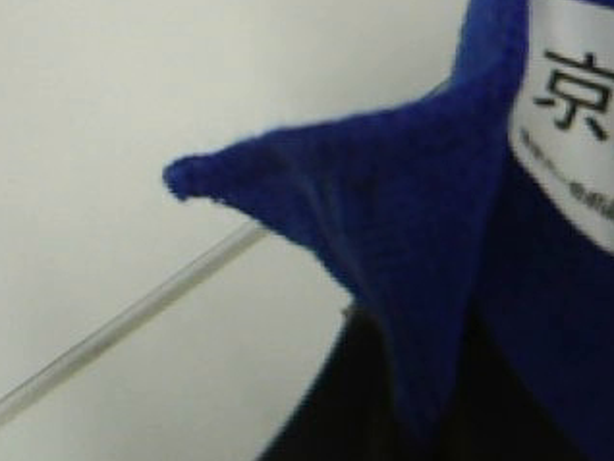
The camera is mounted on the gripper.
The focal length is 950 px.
[request] If you measured straight from pixel x=244, y=6 to pixel x=246, y=247 with a ruler, what would you get?
[reply] 55 mm
[request] Check whether the distance from the camera to pixel x=80, y=296 is below 300 mm. Return a boolean.
[reply] true
[request] What's the depth of pixel x=178, y=263 in this frame?
[reply] 188 mm
